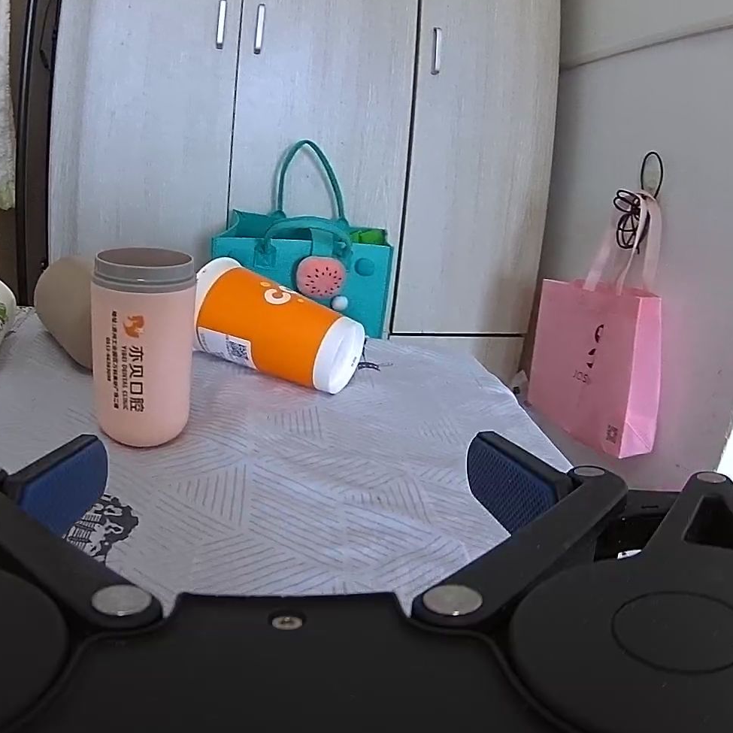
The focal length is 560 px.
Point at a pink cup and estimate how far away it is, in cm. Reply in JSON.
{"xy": [143, 349], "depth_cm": 30.2}
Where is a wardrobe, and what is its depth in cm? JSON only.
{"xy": [316, 52], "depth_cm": 99.1}
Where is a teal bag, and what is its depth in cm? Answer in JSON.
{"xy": [309, 270], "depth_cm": 87.7}
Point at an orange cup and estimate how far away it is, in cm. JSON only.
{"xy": [275, 326], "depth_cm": 42.9}
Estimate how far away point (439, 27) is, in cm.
100.2
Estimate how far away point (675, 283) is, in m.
0.733
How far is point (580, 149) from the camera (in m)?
1.041
